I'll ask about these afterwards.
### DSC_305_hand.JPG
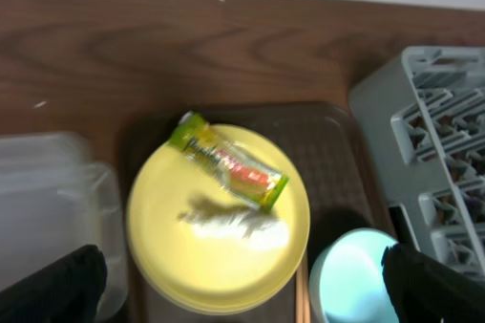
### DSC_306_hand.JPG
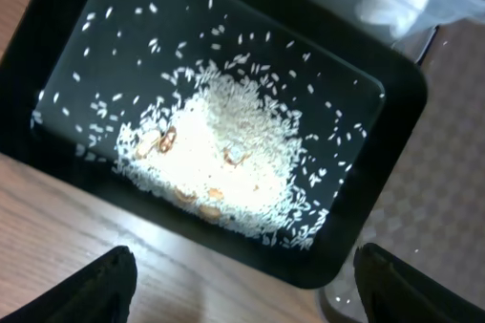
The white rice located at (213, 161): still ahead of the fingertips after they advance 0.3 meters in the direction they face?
no
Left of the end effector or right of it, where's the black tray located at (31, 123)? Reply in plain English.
Left, judging by the image.
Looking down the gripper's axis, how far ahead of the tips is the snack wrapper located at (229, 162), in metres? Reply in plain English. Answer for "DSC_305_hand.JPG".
Roughly 0.222 meters ahead of the tips.
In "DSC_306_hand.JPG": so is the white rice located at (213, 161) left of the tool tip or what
yes
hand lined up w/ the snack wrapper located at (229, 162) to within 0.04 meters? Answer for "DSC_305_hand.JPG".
no
